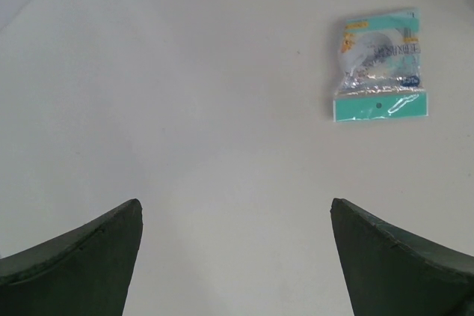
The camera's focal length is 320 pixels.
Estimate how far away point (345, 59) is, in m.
0.280
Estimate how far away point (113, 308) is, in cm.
11.5
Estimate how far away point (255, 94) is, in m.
0.323
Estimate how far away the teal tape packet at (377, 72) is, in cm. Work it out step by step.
True span ≈ 9.0 cm
Edges: (373, 15), (381, 118)
Span in the image = sqrt((381 - 373)^2 + (118 - 15)^2) = 103 px
Distance from the camera = focal length * true span / span in the image = 320 * 9.0 / 103 = 28.0 cm
